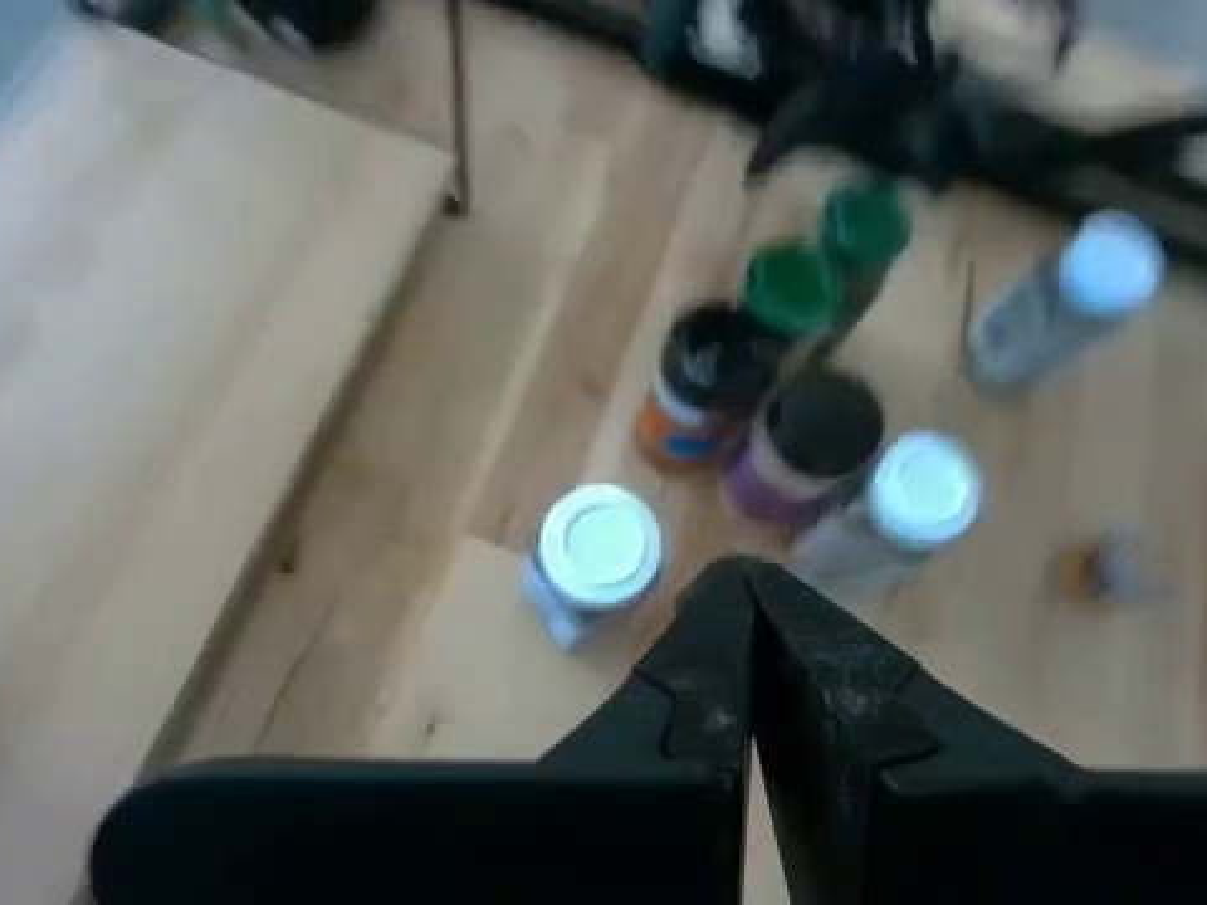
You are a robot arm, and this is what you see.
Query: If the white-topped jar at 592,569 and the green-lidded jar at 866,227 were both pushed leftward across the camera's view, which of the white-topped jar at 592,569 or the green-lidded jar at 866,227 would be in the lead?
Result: the white-topped jar
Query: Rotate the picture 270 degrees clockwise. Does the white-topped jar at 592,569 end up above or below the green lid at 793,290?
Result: below
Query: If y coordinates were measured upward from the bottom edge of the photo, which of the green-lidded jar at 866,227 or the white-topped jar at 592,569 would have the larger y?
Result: the green-lidded jar
